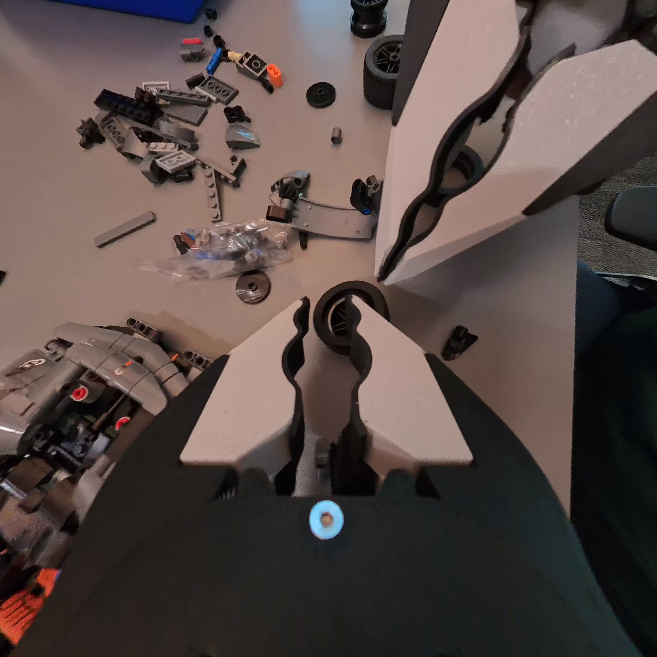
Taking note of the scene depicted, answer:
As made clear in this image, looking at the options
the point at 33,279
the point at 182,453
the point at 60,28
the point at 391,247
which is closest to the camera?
the point at 182,453

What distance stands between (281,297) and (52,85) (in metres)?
0.307

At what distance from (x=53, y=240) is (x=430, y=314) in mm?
290

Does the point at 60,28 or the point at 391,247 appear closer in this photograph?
the point at 391,247

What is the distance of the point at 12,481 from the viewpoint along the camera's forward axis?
13.5 cm

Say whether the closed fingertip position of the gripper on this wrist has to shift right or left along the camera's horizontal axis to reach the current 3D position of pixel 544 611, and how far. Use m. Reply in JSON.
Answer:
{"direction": "right", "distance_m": 0.031}

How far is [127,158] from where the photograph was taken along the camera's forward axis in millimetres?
228

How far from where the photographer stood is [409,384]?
0.270 feet

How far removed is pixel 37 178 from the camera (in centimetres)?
23.1

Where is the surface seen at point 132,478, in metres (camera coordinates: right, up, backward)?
(-0.042, -0.032, -0.059)

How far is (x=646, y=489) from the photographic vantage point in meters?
0.202

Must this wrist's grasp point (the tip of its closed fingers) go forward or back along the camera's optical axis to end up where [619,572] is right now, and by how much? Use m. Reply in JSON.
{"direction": "forward", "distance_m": 0.069}

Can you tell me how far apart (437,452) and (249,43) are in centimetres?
34.7

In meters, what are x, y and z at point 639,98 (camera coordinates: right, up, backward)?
(0.081, 0.060, -0.072)

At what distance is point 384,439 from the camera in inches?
2.63

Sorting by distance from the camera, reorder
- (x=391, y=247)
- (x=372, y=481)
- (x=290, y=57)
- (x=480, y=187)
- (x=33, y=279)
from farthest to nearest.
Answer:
(x=290, y=57) → (x=33, y=279) → (x=372, y=481) → (x=391, y=247) → (x=480, y=187)

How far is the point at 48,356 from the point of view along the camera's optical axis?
0.155 m

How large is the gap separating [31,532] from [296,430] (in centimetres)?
15.9

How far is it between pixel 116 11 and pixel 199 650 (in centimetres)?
45.9

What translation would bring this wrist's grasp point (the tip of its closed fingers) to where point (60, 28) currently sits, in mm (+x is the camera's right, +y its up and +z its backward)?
(-262, 278, -118)

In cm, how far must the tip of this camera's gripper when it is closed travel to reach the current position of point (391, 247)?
4.4

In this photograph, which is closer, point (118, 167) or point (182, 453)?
point (182, 453)

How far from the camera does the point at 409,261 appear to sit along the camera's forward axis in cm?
12.3

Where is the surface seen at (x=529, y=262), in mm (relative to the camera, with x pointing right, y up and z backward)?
(131, 43, -180)

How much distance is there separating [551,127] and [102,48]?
387 millimetres

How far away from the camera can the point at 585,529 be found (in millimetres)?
241

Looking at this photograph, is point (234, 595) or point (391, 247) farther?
point (391, 247)
